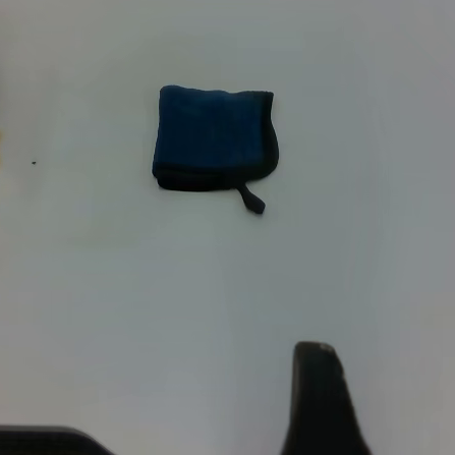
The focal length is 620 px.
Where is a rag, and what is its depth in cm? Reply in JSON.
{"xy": [215, 137], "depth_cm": 58.4}
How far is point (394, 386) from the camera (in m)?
0.472
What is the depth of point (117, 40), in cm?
67.8
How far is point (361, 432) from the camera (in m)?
0.444
